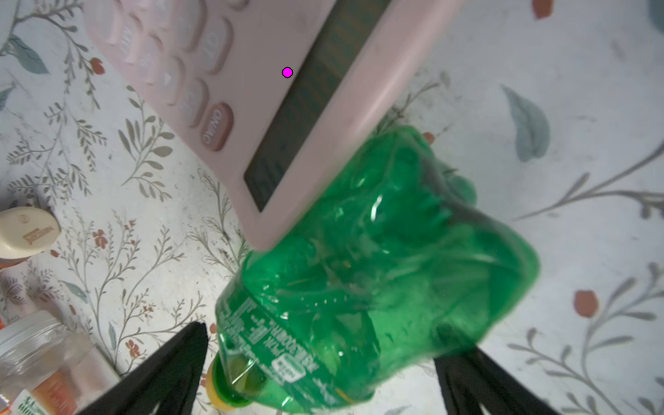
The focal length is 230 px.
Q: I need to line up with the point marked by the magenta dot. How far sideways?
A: 0.8 cm left
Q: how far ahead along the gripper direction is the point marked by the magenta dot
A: 1.7 cm
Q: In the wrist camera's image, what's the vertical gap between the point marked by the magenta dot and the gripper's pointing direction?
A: 8.9 cm up
